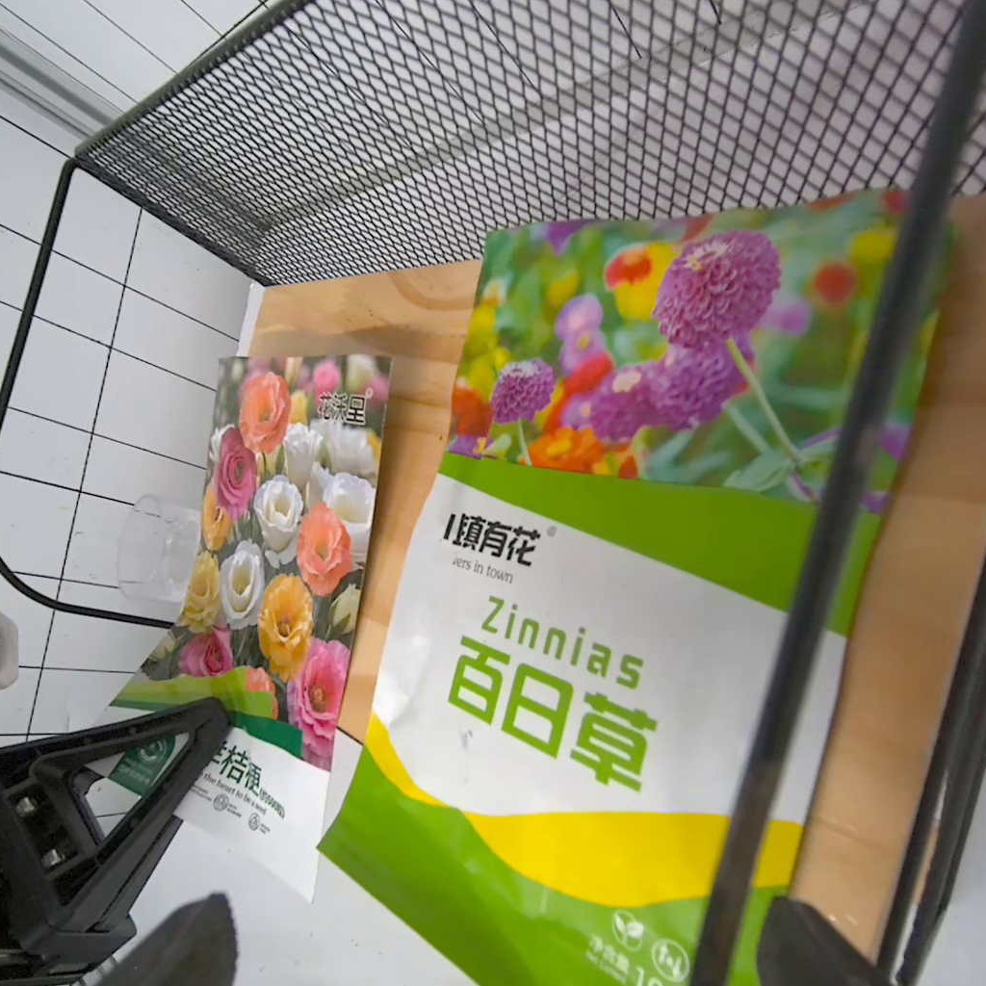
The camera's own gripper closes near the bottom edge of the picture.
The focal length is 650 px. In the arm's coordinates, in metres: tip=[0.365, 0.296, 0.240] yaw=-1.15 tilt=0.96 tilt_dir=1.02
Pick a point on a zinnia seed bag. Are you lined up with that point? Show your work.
Zinnia seed bag: pixel (663, 350)
Spot straight below the gripper: (644, 896)
Error right in the picture ≈ 0.014 m
Error up in the picture ≈ 0.109 m
Picture right, in the arm's axes = (cos(yaw), sin(yaw)) = (cos(-1.15), sin(-1.15)) = (0.408, -0.913)
Picture up, in the arm's axes = (-sin(yaw), cos(yaw)) = (0.913, 0.408)
Move = error right × picture right + error up × picture up = 0.014 × (0.408, -0.913) + 0.109 × (0.913, 0.408) = (0.105, 0.032) m
Goal = tip + move = (0.365, 0.296) + (0.105, 0.032) = (0.470, 0.328) m
Distance to move = √(0.105² + 0.032²) = 0.110 m
Lined up (within 0.02 m)? 0.110 ≥ 0.02, so no
